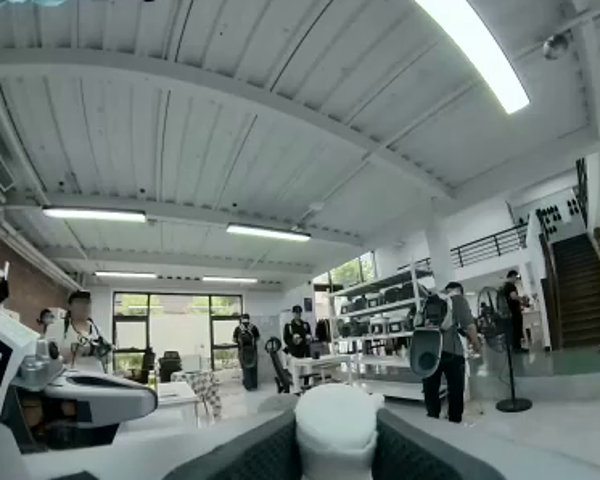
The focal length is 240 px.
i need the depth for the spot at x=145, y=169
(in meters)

2.59 m

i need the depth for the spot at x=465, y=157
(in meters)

2.53 m

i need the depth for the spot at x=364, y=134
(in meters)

2.36 m

